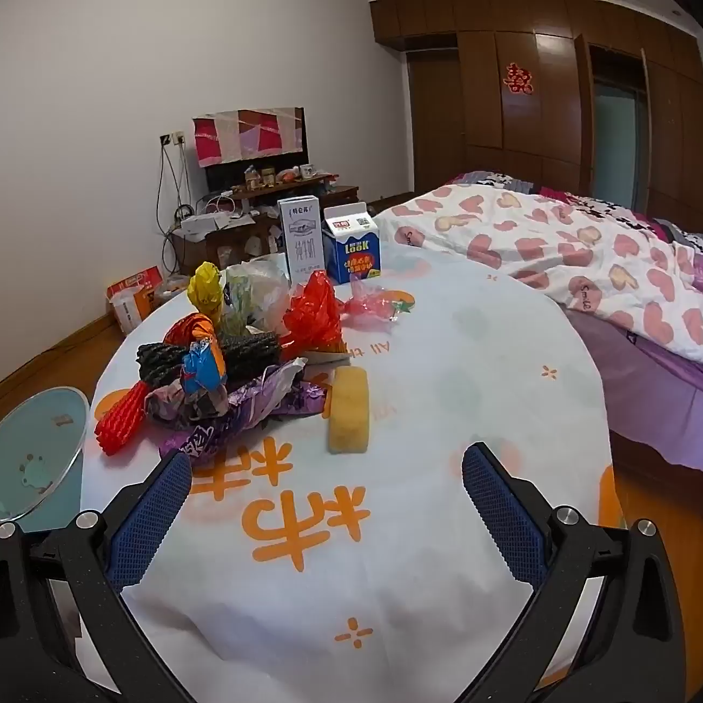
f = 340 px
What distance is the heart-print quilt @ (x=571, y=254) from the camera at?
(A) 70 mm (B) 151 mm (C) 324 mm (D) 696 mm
(D)
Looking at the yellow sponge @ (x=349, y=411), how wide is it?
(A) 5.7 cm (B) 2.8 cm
(B)
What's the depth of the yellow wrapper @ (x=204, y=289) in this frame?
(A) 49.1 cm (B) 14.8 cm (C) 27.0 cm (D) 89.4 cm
(C)
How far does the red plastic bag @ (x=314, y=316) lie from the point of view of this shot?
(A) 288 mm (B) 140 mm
(A)
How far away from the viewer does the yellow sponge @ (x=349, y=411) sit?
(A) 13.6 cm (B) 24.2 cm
(B)
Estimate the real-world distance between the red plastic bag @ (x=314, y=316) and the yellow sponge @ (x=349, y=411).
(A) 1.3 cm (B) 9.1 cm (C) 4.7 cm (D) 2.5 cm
(B)
